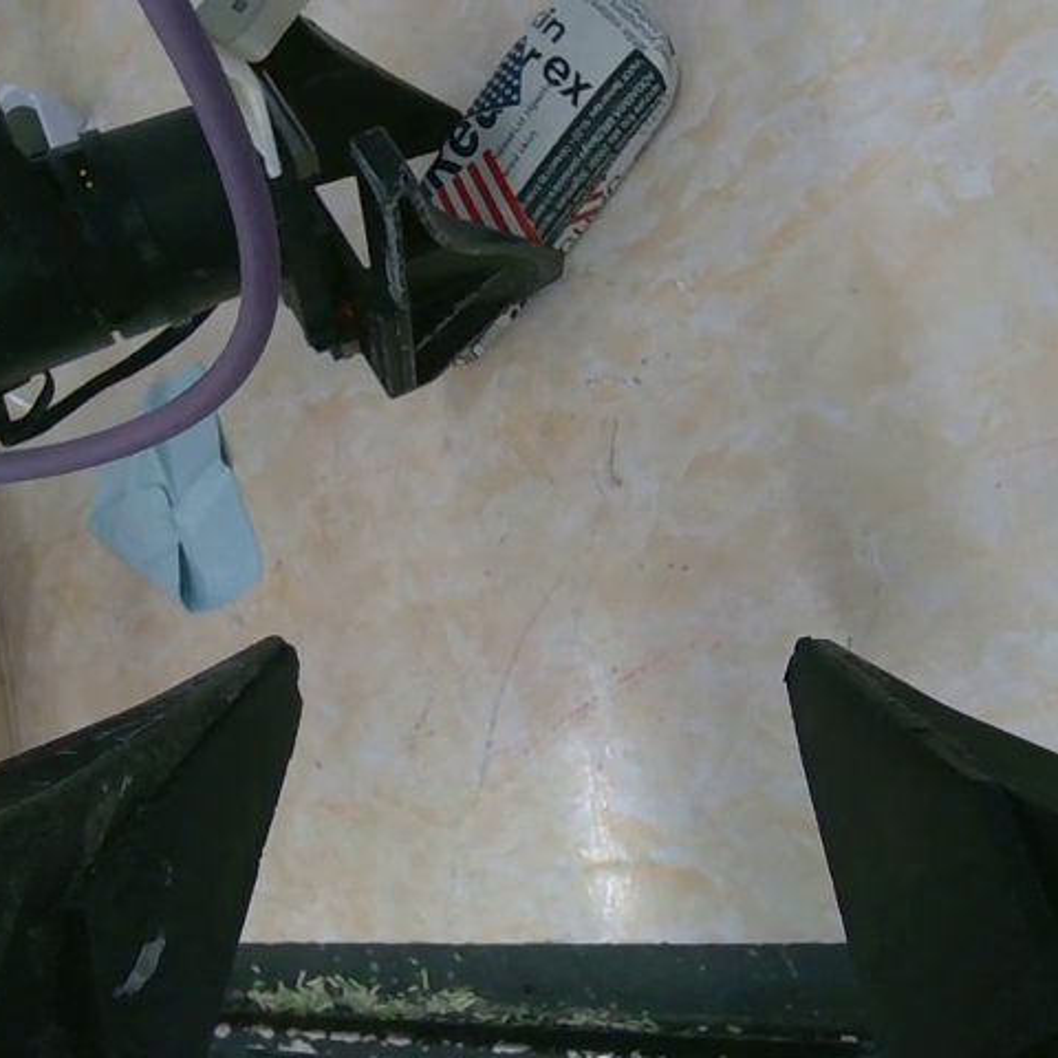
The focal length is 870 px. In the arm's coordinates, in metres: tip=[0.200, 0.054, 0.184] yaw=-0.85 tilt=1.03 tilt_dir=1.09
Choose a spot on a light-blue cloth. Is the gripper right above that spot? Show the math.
Light-blue cloth: pixel (186, 519)
Going straight down, the gripper lands at: (815, 619)
Gap right in the picture ≈ -0.341 m
Gap up in the picture ≈ 0.047 m
Picture right, in the arm's axes = (cos(yaw), sin(yaw)) = (cos(-0.85), sin(-0.85)) = (0.660, -0.751)
Picture up, in the arm's axes = (-sin(yaw), cos(yaw)) = (0.751, 0.660)
Move = gap right * picture right + gap up * picture up = -0.341 * (0.660, -0.751) + 0.047 * (0.751, 0.660) = (-0.190, 0.287) m
Goal = tip + move = (0.200, 0.054) + (-0.190, 0.287) = (0.010, 0.341) m
Length of the move = sqrt((-0.190)^2 + 0.287^2) = 0.344 m
Lined up (within 0.02 m)? 0.344 >= 0.02, so no
